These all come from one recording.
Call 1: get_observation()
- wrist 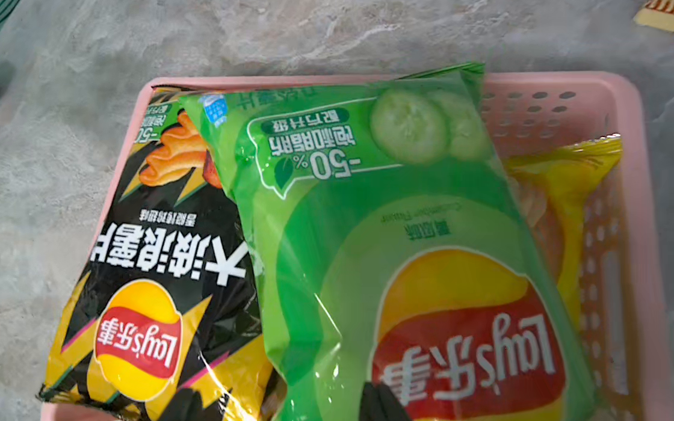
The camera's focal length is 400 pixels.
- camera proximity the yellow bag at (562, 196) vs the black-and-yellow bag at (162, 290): The black-and-yellow bag.
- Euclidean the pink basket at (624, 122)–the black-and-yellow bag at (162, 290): 27 centimetres.
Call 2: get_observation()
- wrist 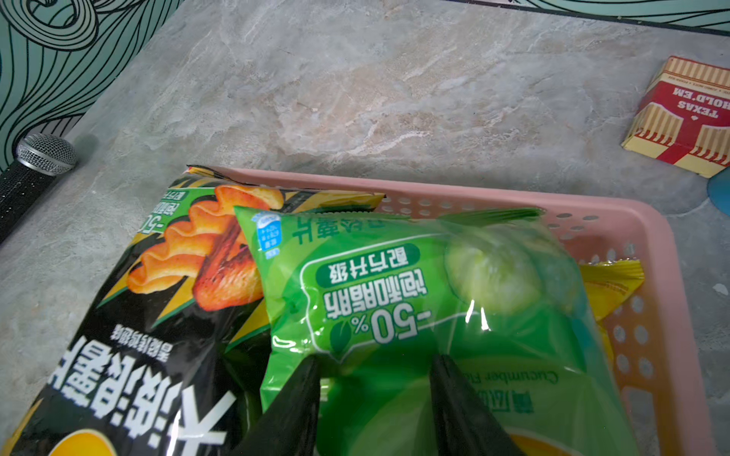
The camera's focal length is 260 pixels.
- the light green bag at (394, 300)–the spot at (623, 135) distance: 29 centimetres.
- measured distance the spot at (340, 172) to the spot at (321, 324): 21 centimetres.
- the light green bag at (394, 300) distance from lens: 9 centimetres.
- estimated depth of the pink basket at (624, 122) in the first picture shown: 25 centimetres.
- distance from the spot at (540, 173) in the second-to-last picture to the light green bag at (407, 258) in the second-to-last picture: 13 centimetres.
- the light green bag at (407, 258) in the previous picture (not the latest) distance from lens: 16 centimetres.
